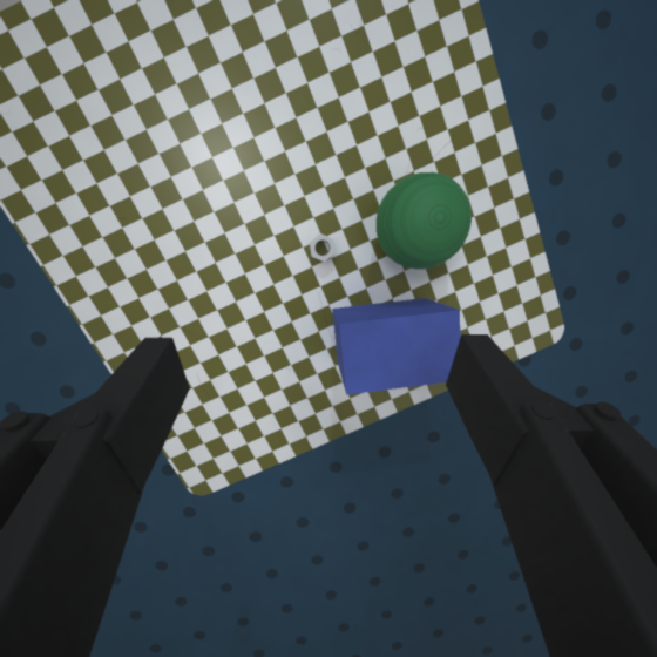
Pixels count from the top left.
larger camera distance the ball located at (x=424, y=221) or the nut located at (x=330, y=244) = the nut
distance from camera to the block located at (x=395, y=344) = 0.215 m
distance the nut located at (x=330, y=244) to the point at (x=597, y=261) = 0.241 m
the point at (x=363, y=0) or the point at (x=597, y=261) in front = the point at (x=363, y=0)
